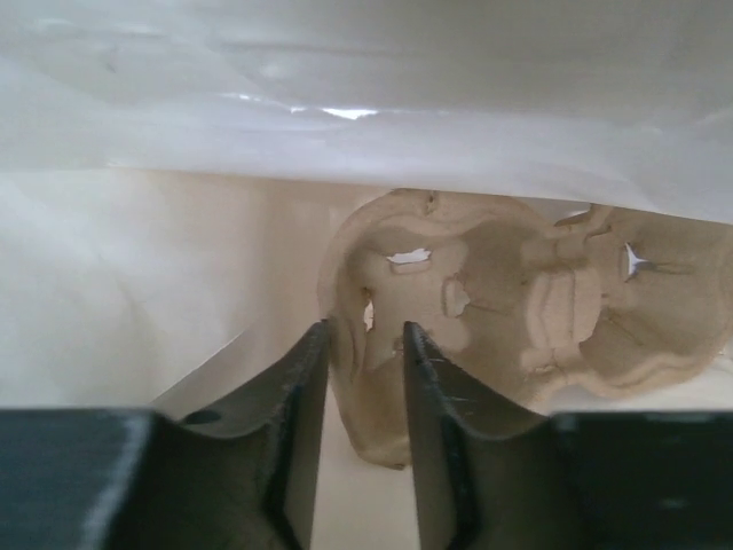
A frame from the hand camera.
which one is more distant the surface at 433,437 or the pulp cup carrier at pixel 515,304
pulp cup carrier at pixel 515,304

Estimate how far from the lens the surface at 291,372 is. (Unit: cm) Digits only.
9.9

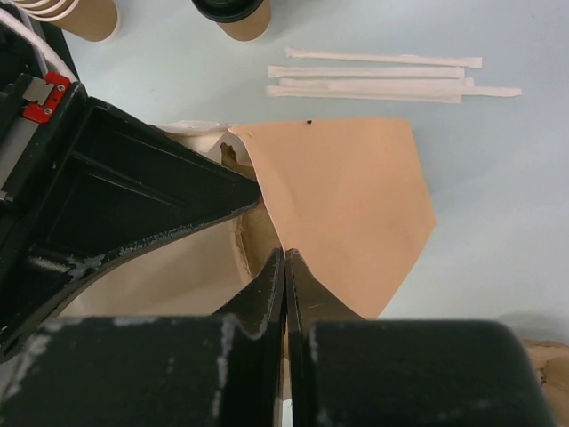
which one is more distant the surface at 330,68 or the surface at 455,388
surface at 330,68

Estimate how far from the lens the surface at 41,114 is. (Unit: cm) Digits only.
11.9

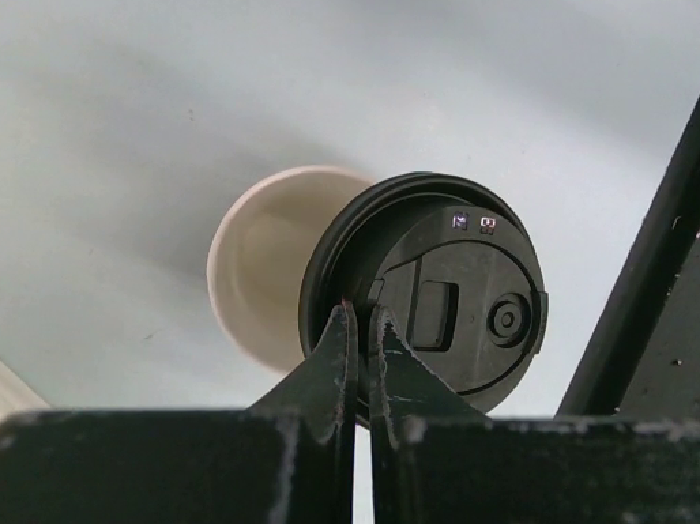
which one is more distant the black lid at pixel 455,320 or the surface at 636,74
surface at 636,74

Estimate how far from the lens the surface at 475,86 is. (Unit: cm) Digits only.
31.7

